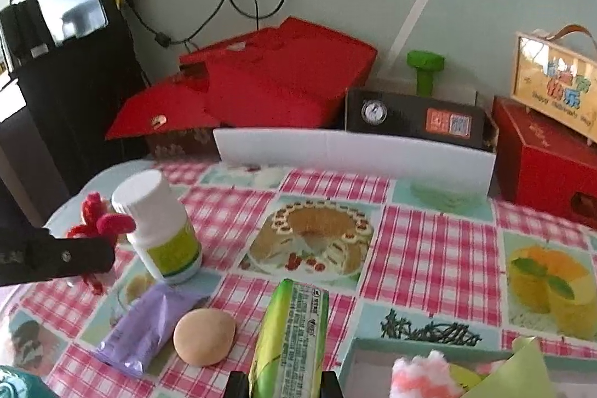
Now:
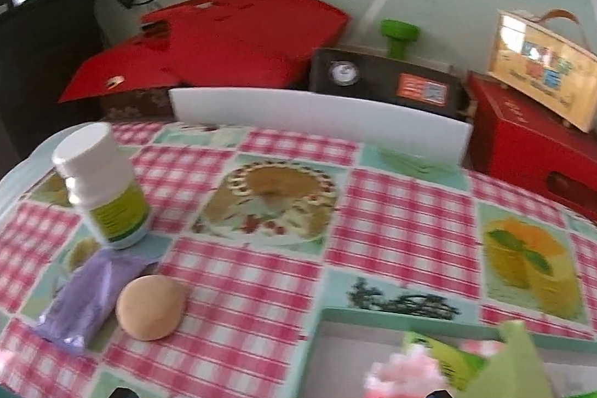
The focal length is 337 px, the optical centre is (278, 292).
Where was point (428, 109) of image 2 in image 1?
[455, 142]
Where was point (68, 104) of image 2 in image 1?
[115, 141]
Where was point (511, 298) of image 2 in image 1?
[532, 323]
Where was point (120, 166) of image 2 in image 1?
[175, 210]
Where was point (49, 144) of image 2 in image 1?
[100, 181]
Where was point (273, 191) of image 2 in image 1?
[313, 231]
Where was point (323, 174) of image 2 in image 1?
[359, 213]
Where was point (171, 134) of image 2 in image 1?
[217, 175]
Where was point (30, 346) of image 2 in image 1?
[90, 368]
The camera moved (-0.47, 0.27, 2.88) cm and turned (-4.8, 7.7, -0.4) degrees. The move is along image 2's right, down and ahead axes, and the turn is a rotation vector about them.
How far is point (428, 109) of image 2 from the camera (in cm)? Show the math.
Same point in image 1: (455, 142)
Lens distortion: too large to triangulate
Depth by eye ≈ 33.0 cm
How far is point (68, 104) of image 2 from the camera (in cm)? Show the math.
Same point in image 1: (115, 141)
Lens distortion: too large to triangulate
Depth by eye ≈ 55.1 cm
